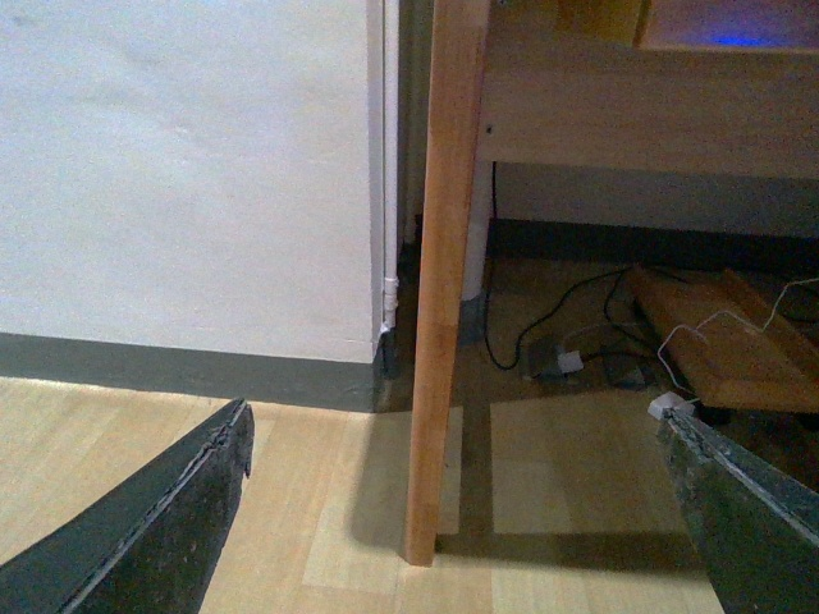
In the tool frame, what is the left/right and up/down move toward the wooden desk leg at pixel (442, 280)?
2.2 centimetres right, 13.4 centimetres down.
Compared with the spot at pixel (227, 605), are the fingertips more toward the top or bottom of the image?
Top.
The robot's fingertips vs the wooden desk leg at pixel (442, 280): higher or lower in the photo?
Lower.
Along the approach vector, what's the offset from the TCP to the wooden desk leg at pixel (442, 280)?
33.5 centimetres.
